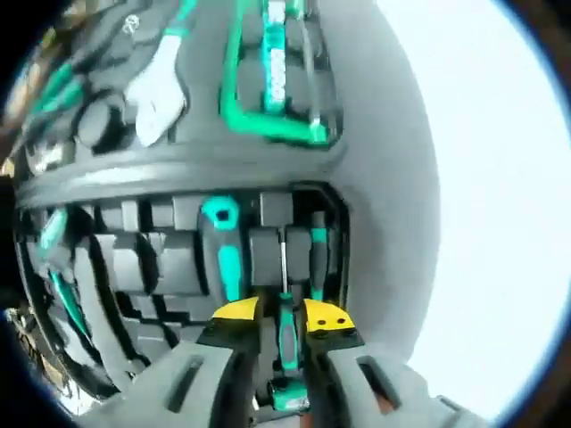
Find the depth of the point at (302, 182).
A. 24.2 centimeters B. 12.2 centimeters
B. 12.2 centimeters
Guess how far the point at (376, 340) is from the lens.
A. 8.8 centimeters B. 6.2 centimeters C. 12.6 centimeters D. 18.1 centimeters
D. 18.1 centimeters
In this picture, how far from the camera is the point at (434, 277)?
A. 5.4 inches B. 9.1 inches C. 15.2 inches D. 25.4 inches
B. 9.1 inches
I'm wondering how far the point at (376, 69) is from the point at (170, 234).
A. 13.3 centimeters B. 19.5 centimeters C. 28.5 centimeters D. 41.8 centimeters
C. 28.5 centimeters
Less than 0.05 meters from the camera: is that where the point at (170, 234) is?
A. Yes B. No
B. No
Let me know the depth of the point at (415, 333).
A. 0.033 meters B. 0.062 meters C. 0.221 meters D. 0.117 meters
C. 0.221 meters
